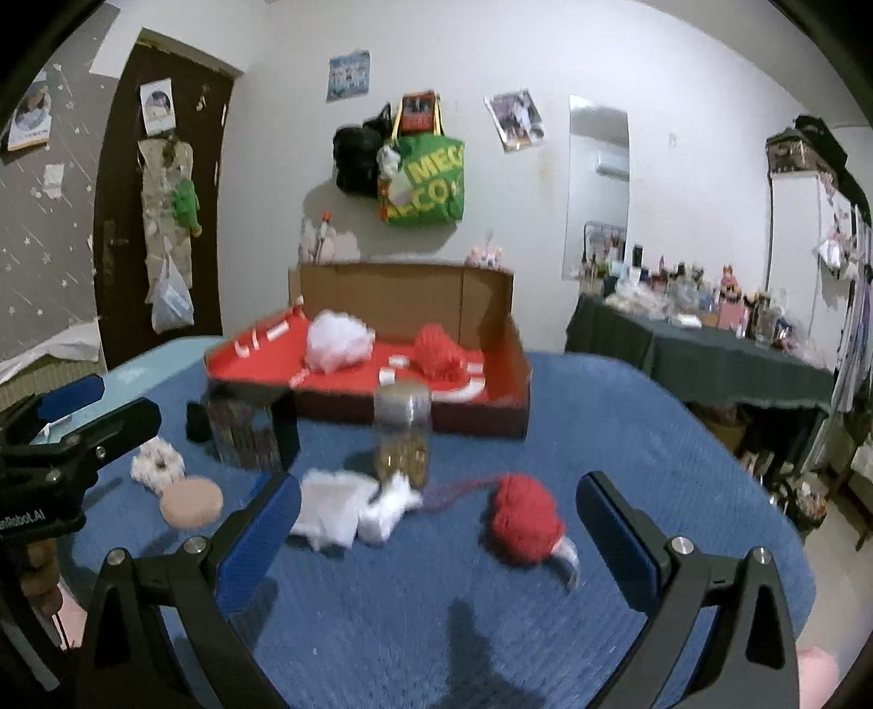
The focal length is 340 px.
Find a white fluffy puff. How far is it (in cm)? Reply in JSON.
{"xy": [339, 341], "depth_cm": 41.3}
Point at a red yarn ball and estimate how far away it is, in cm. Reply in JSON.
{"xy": [525, 516], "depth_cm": 18.4}
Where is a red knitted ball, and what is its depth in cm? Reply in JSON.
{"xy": [438, 350], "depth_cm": 42.1}
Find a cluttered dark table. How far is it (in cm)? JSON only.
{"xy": [710, 349], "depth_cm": 71.4}
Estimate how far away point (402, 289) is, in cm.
52.0
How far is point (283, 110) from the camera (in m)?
1.125
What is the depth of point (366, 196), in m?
1.219
